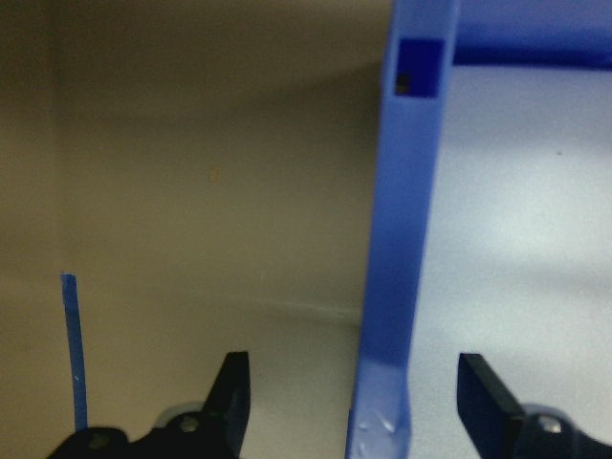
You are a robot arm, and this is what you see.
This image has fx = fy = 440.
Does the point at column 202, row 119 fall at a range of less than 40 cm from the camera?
yes
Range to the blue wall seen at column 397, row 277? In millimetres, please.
~95 mm
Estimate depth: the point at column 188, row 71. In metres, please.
~0.223 m
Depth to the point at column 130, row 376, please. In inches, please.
~10.9 in
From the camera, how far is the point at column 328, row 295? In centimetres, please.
~24.2 cm
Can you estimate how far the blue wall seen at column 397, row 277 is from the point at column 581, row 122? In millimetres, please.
~162 mm
